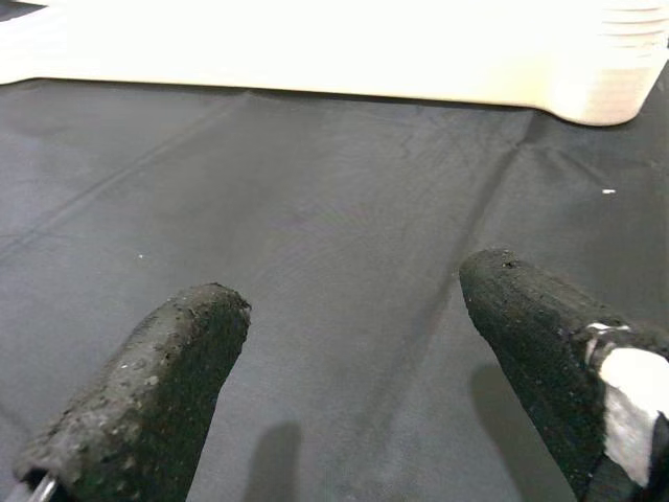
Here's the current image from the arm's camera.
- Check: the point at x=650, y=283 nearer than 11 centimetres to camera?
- No.
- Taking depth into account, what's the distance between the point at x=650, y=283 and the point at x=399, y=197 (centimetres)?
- 12.4 centimetres.
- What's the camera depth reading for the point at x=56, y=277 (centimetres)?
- 22.5 centimetres.
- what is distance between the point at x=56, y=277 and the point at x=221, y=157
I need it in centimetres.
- 12.4 centimetres.
